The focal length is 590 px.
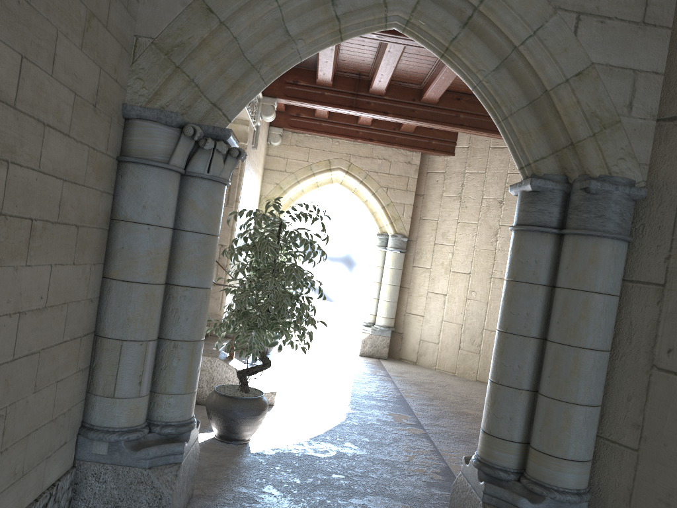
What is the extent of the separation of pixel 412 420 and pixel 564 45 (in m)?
3.46

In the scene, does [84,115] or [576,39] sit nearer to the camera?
[84,115]

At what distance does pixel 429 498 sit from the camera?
3342 millimetres

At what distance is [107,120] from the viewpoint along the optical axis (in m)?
2.13

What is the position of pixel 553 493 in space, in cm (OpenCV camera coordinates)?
(88, 87, 240)

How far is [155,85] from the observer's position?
2296 mm

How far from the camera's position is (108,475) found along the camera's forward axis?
7.60ft

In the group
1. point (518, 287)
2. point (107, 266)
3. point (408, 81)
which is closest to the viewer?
point (107, 266)

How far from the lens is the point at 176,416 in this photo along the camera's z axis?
98.8 inches

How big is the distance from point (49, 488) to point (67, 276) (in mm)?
769

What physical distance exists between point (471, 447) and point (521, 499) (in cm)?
215

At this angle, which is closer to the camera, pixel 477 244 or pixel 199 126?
pixel 199 126

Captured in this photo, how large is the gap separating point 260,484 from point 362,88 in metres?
4.67

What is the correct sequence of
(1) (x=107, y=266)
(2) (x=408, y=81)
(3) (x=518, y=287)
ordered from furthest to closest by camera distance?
1. (2) (x=408, y=81)
2. (3) (x=518, y=287)
3. (1) (x=107, y=266)

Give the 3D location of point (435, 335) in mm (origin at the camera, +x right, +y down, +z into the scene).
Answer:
(1329, 737, 8038)

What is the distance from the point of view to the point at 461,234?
7.89m

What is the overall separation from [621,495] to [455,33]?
2.06 metres

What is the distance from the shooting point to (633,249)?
2.49 m

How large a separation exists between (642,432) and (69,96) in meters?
2.44

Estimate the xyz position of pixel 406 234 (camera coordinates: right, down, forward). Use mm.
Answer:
(958, -655, 8199)

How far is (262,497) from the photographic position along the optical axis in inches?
118

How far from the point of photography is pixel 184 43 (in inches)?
90.4

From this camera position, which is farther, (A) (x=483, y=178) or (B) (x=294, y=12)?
(A) (x=483, y=178)
